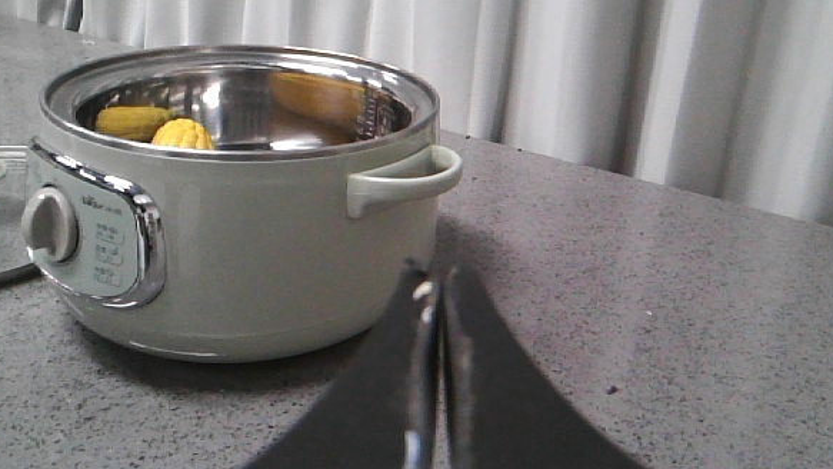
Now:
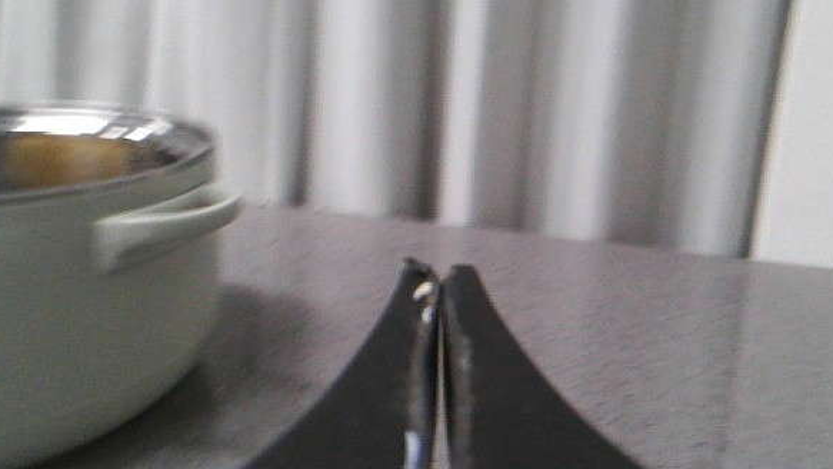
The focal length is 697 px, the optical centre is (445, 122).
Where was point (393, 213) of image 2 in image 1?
[590, 163]
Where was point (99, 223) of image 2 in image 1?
[349, 177]
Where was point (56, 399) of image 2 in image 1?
[309, 313]
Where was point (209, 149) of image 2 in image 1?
[435, 111]
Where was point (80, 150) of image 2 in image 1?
[329, 89]
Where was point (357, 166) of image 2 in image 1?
[560, 113]
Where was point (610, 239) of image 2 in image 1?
[824, 220]
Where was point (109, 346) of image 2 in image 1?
[349, 276]
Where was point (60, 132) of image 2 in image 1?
[314, 71]
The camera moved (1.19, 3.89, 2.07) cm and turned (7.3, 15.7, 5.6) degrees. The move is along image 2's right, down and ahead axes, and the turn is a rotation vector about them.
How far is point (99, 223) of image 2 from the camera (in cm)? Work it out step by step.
Match in image 1: (349, 177)
Lens distortion: small
Without the rotation = (349, 177) rotated by (-7.3, -15.7, -5.6) degrees = (148, 297)
Shift in y = 297 - 223 = 74 px
Pixels from centre = 297 - 122 = 175 px
Depth = (focal length * move down - pixels from centre * move ahead) / shift = (697 * 3.89 - 175 * 2.07) / 74 = (2711.33 - 362.25) / 74 = 2349.08 / 74 = 31.7 cm
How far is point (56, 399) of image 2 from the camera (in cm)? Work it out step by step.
Match in image 1: (309, 313)
Lens distortion: small
Without the rotation = (309, 313) rotated by (-7.3, -15.7, -5.6) degrees = (109, 462)
Shift in y = 462 - 399 = 63 px
Pixels from centre = 462 - 122 = 340 px
Depth = (focal length * move down - pixels from centre * move ahead) / shift = (697 * 3.89 - 340 * 2.07) / 63 = (2711.33 - 703.8) / 63 = 2007.53 / 63 = 31.9 cm
